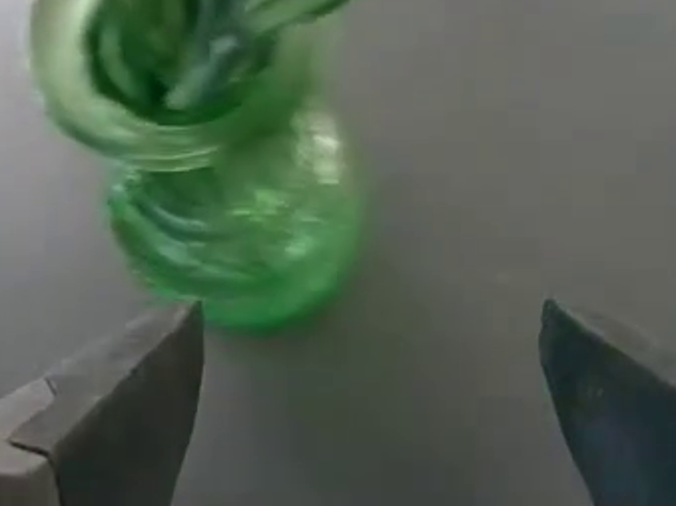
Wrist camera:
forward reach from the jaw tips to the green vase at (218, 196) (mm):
47
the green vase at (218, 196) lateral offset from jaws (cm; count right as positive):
-3.4
